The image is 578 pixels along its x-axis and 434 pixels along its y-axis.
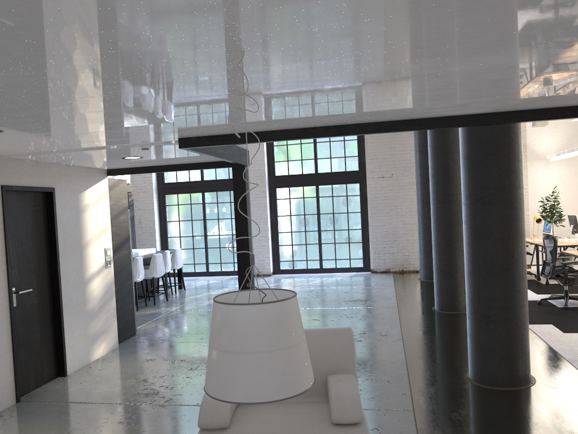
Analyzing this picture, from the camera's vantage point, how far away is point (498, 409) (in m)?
3.95

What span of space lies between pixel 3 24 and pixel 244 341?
1288 millimetres

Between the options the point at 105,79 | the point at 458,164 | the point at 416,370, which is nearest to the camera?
the point at 105,79

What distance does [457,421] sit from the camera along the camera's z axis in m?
3.78

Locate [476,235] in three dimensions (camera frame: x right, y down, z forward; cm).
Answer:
(167, 10, 445)

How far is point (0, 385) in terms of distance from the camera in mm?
4469

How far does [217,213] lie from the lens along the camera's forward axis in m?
13.1

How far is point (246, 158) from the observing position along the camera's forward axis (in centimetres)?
593

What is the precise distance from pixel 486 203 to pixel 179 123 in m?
2.70

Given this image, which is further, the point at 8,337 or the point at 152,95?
the point at 8,337

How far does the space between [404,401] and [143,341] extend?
3841mm

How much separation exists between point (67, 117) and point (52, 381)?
336cm

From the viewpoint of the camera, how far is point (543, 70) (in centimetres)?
248

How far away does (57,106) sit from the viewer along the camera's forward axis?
271 cm

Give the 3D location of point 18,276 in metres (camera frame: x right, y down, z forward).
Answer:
(-2.61, 0.50, 4.83)

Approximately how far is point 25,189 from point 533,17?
4.65 meters

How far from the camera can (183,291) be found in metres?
10.8

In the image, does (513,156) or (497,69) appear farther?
(513,156)

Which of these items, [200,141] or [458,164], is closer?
[200,141]

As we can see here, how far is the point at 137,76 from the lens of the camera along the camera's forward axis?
221cm

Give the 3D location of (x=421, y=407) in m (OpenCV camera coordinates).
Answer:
(1.08, 1.48, 4.07)

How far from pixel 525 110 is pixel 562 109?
0.80 ft

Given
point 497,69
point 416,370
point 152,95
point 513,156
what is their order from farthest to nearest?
1. point 416,370
2. point 513,156
3. point 152,95
4. point 497,69
